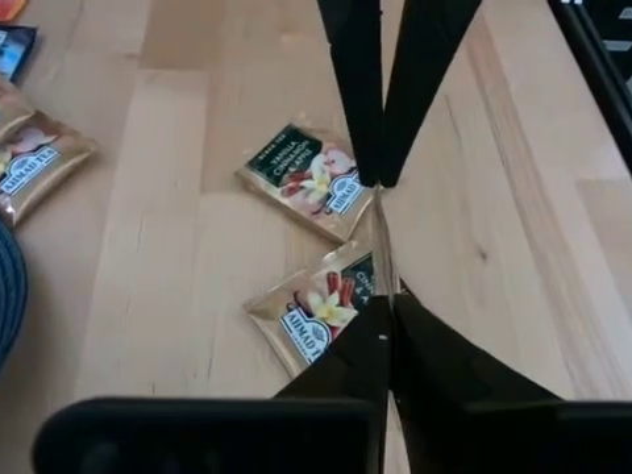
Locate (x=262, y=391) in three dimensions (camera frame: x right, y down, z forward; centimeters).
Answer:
(-2.4, 7.2, 19.9)

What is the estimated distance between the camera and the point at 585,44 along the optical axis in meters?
0.325

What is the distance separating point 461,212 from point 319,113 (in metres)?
0.112

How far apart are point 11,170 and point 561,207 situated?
1.039 ft

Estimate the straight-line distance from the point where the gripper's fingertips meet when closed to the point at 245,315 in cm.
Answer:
12.2

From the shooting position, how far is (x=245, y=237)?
0.236 meters

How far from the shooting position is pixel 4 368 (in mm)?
201

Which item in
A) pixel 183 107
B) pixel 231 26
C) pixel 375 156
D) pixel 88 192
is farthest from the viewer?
pixel 231 26

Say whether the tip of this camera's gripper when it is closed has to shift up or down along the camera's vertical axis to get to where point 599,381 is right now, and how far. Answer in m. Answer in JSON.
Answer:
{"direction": "down", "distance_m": 0.054}

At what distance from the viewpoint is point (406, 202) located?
251mm

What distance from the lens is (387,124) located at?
10.5cm

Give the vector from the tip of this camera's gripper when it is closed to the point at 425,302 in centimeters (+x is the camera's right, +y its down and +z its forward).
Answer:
(3.9, 1.5, 11.4)

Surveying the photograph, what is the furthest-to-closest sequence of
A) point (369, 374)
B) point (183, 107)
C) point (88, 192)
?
1. point (183, 107)
2. point (88, 192)
3. point (369, 374)

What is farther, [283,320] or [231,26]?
[231,26]

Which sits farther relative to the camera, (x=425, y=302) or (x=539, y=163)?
(x=539, y=163)

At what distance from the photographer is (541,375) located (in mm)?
206

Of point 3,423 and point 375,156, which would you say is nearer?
point 375,156

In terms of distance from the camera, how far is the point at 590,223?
248mm

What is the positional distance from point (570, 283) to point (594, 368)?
1.84 inches

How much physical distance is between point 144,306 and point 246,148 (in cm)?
10.9

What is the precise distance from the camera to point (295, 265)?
230 millimetres

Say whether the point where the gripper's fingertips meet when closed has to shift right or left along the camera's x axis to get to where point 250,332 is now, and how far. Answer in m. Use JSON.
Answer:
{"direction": "left", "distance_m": 0.051}

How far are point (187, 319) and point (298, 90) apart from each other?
0.547 feet

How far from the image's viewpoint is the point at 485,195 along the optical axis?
25.6 centimetres

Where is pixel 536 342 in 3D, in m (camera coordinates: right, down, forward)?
(0.116, 0.056, 0.214)

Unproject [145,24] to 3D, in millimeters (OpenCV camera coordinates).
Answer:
(-120, -151, 312)
